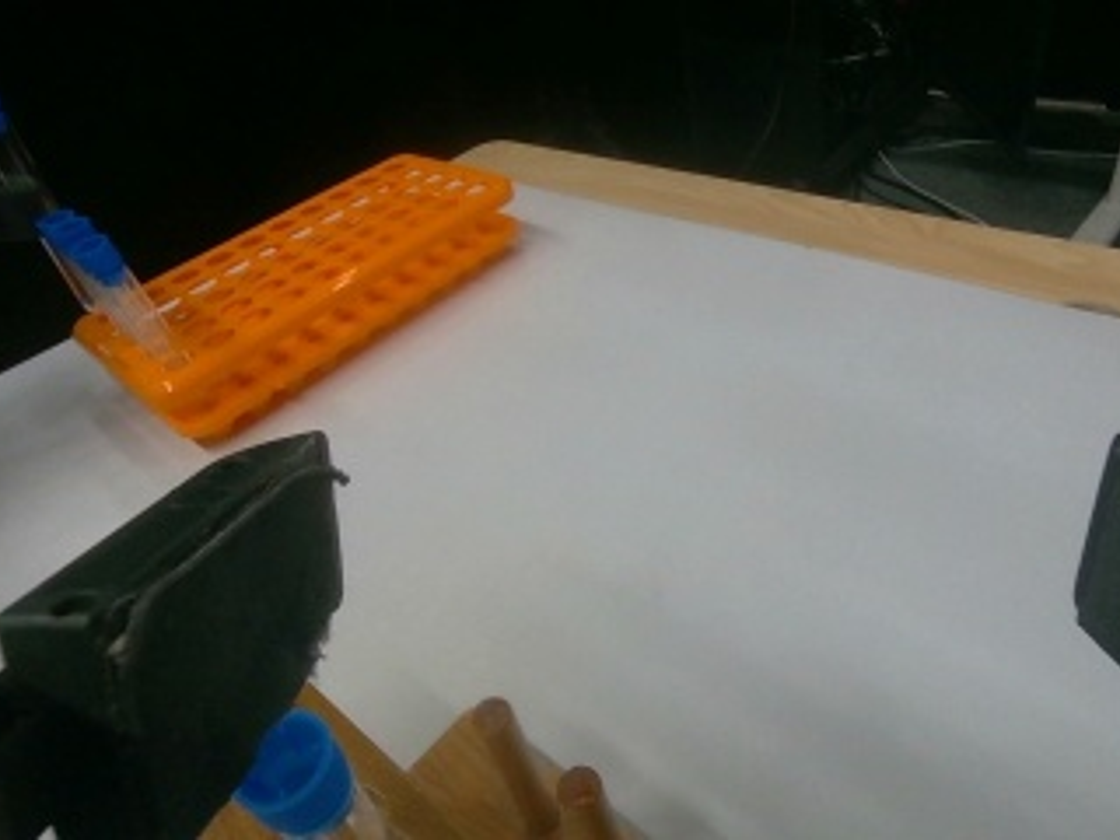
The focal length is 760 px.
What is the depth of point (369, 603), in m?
0.30
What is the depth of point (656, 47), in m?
1.51
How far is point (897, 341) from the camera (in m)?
0.37
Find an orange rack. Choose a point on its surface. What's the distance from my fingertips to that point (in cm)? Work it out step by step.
Where the fingertips would meet: at (688, 463), depth: about 11.2 cm
Orange rack: at (288, 299), depth: about 41.7 cm
Ahead = object depth - fingertip depth = 41.7 - 11.2 = 30.5 cm
Right of the fingertips: about -19.6 cm
Down from the fingertips: about -7.2 cm
Distance = sqrt(ahead^2 + right^2 + down^2) = sqrt(30.5^2 + (-19.6)^2 + (-7.2)^2) = 37.0 cm
